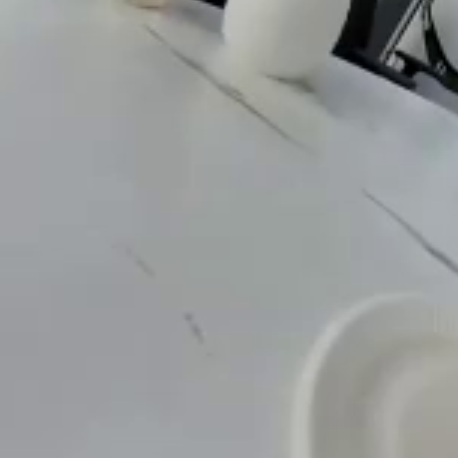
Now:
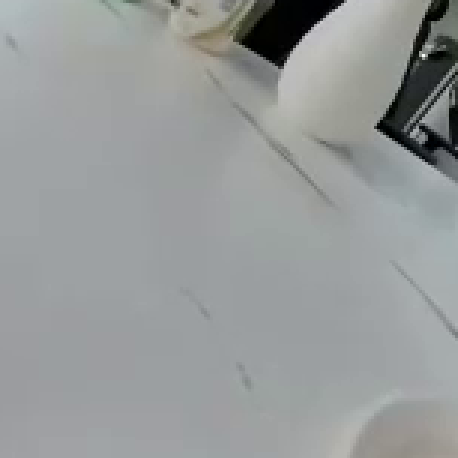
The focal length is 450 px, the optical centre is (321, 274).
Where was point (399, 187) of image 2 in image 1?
[368, 114]
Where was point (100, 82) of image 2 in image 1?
[29, 59]
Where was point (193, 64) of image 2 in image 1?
[131, 23]
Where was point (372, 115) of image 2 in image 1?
[325, 41]
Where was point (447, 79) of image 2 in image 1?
[417, 0]
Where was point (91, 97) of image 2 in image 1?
[20, 75]
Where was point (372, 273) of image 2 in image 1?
[339, 204]
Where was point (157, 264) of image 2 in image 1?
[97, 229]
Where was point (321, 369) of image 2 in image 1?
[285, 309]
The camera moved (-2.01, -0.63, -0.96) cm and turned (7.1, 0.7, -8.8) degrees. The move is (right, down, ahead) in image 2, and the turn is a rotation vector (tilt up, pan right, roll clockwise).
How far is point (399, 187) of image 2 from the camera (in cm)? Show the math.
Match in image 1: (368, 114)
Lens distortion: too large to triangulate
Depth by eye ~ 45.9 cm
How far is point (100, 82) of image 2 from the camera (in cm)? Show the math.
Match in image 1: (29, 59)
Lens distortion: too large to triangulate
Depth by eye ~ 24.6 cm
